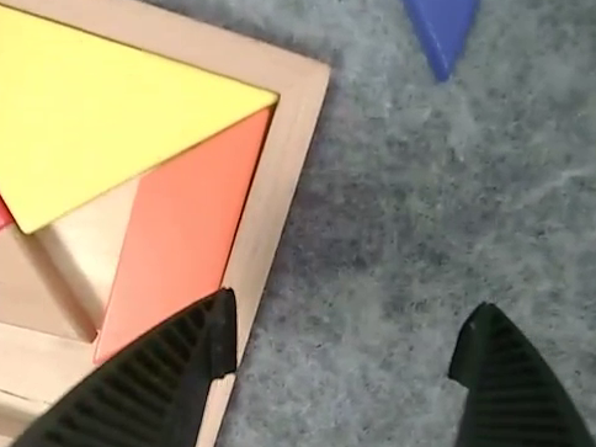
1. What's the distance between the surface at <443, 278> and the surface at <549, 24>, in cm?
approximately 6.9 cm
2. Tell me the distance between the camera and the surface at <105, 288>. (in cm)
approximately 14.4 cm
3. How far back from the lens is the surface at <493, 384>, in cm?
approximately 10.0 cm
